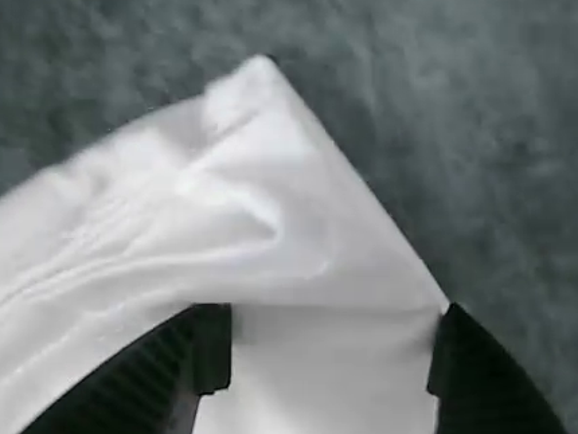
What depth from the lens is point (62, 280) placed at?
139 millimetres

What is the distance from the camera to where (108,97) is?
141 mm

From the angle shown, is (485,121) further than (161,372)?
Yes

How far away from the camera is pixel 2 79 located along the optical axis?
0.14 metres

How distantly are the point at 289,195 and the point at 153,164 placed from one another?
31 mm

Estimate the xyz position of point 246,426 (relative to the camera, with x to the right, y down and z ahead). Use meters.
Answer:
(-0.011, 0.053, 0.154)

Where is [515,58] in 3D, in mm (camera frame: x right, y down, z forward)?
(46, -32, 127)

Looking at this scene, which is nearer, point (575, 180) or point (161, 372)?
point (161, 372)

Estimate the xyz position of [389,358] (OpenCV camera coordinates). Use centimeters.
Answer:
(2.4, 3.4, 14.8)

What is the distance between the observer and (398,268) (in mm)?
139

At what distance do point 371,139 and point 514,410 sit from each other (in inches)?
2.50

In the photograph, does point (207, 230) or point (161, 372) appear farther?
point (207, 230)

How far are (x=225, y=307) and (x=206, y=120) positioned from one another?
0.138ft

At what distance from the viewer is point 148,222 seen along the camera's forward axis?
0.14 m

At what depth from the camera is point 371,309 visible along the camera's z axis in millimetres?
142

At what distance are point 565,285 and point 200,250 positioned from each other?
86 mm

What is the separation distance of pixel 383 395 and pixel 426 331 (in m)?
0.02

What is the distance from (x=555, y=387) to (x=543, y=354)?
1.1cm

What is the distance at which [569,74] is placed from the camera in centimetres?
12.9

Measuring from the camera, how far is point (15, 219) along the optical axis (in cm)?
13.9

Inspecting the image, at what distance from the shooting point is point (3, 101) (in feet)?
0.46
